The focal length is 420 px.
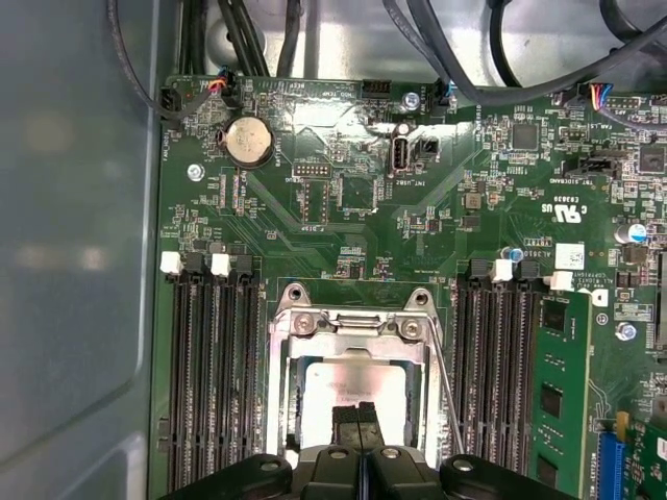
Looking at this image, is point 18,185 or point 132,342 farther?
point 132,342

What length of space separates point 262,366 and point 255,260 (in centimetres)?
4.6

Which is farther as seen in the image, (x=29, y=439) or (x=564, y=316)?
(x=564, y=316)

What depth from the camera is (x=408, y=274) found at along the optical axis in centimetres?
18.3

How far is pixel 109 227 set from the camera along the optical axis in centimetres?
15.0

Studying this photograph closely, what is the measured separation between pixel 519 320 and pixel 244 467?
0.131 metres

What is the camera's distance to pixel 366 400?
174 mm

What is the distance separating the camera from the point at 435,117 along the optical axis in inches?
7.26

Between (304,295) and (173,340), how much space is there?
6.1 cm

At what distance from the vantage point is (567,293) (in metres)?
0.161

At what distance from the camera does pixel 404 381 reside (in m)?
0.176

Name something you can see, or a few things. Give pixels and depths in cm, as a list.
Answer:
- cpu (328, 380): 17.5 cm

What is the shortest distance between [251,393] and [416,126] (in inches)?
5.47

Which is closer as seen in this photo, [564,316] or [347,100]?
[564,316]

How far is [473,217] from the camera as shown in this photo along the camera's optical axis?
0.183 meters

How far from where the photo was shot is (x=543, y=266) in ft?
0.603

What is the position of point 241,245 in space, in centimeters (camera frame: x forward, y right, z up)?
(18.4, -4.0, 0.4)

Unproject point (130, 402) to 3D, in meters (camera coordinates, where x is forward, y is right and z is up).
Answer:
(0.170, -0.083, -0.062)
